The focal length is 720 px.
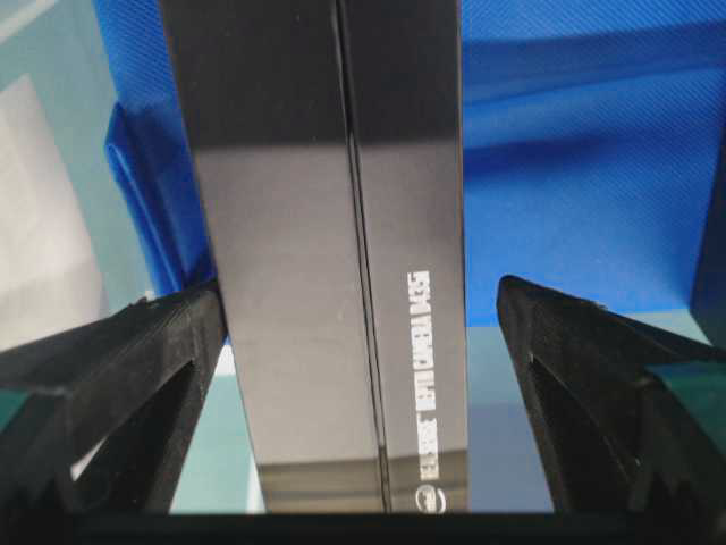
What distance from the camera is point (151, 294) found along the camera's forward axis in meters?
0.24

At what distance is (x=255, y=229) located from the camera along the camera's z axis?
14.6 cm

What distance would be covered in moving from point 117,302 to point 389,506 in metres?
0.10

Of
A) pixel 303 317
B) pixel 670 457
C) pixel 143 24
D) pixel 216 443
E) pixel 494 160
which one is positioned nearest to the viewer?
pixel 670 457

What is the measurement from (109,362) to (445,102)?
75 millimetres

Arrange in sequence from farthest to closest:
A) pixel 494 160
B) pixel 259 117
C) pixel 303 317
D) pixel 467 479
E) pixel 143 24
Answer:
pixel 494 160, pixel 143 24, pixel 467 479, pixel 303 317, pixel 259 117

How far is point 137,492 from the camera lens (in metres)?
0.13

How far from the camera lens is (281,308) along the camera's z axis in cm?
15.5

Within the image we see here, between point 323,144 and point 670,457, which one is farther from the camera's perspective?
point 323,144

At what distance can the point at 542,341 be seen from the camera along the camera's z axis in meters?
0.14

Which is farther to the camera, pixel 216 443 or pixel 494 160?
pixel 216 443

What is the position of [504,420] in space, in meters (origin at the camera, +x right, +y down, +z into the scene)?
(0.068, 0.068, 0.322)

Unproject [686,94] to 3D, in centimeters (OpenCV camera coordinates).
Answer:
(10.6, -5.4, 22.7)

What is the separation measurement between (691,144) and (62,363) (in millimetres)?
208

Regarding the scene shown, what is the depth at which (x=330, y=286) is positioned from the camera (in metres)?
0.15

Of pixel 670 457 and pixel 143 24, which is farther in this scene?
pixel 143 24

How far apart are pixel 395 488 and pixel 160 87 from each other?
0.434ft

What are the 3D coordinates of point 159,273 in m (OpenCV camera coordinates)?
(-0.063, 0.002, 0.235)

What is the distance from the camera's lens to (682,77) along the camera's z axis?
224mm

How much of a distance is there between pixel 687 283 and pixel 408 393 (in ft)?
0.48

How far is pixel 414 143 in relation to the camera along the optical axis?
138 mm

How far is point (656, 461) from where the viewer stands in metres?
0.10
